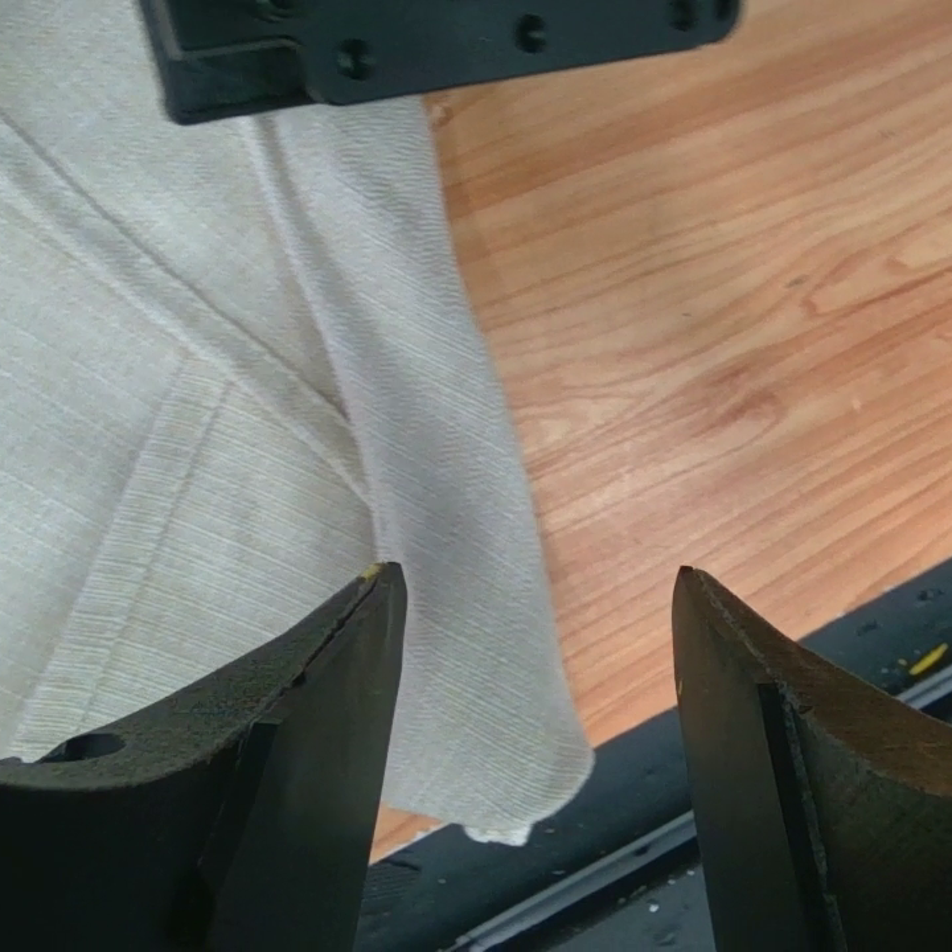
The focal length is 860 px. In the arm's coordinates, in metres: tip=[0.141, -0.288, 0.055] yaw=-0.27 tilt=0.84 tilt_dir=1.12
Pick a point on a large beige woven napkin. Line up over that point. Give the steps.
Large beige woven napkin: at (91, 392)
Where the gripper would land: (501, 558)
Gap right in the picture ≈ -0.086 m
Gap up in the picture ≈ 0.035 m
Picture right, in the arm's axes = (cos(yaw), sin(yaw)) = (cos(-0.27), sin(-0.27)) = (0.964, -0.267)
Picture up, in the arm's axes = (-sin(yaw), cos(yaw)) = (0.267, 0.964)
Move = gap right × picture right + gap up × picture up = -0.086 × (0.964, -0.267) + 0.035 × (0.267, 0.964) = (-0.074, 0.057) m
Target = tip + move = (0.141, -0.288) + (-0.074, 0.057) = (0.067, -0.231) m
Length of the move = √((-0.074)² + 0.057²) = 0.093 m
Lined up before moving (within 0.02 m)? 0.093 ≥ 0.02, so no
